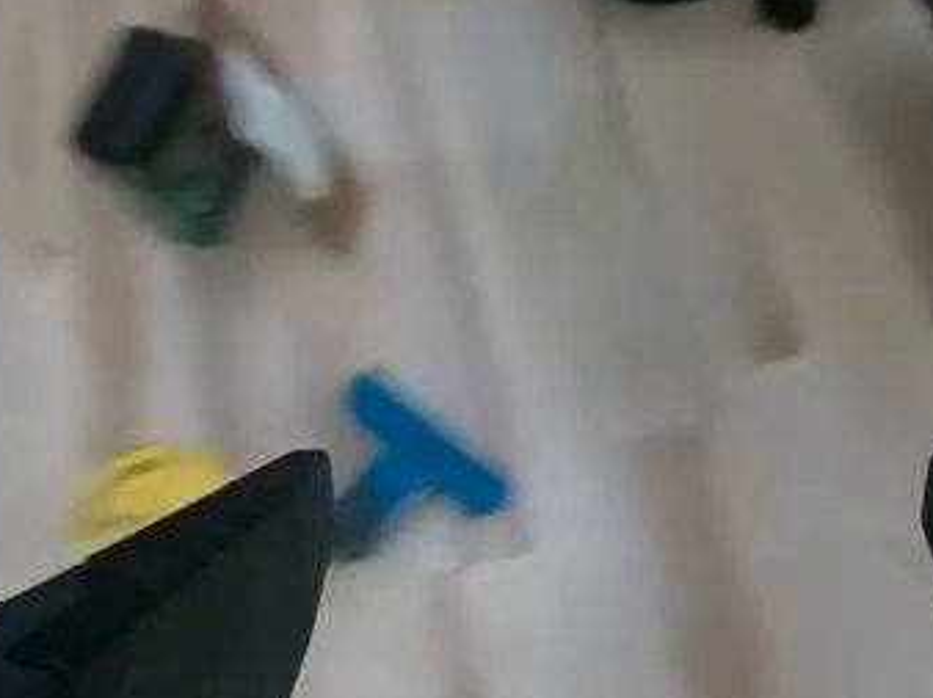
**Suppose the picture were reflected as in a mirror. Where would the yellow-lidded jar sit relative to the gripper, right or left?**
right

**Sliding the yellow-lidded jar straight sideways out of the frame, which way is the longer trip, left or right?**
right

**A crop window starts centred on the image; to bring it closer to the small dark grey box at 144,97, should it slide right or left?**
left

**Which is nearer to bumping into the top border of the picture: the yellow-lidded jar or the reddish-brown packet at 282,133?**
the reddish-brown packet

**Suppose a robot must pull the reddish-brown packet at 282,133, not push it, so it lines up with the image centre. Which side of the reddish-brown packet at 282,133 should the gripper hold, right or left?**
right

